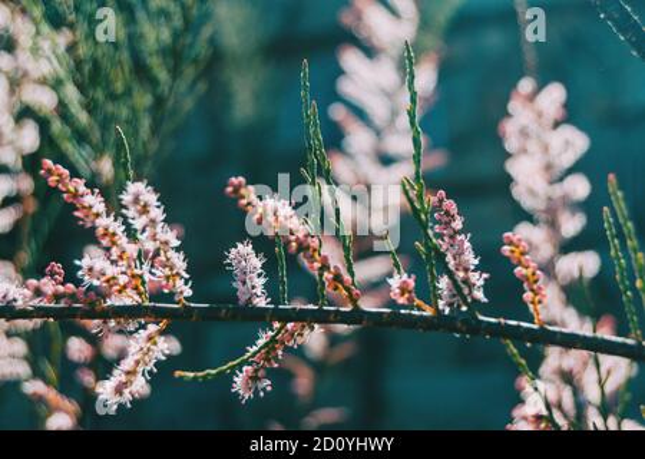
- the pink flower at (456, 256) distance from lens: 32cm
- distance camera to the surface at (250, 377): 32cm
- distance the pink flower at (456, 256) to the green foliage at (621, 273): 4cm
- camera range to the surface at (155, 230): 31cm
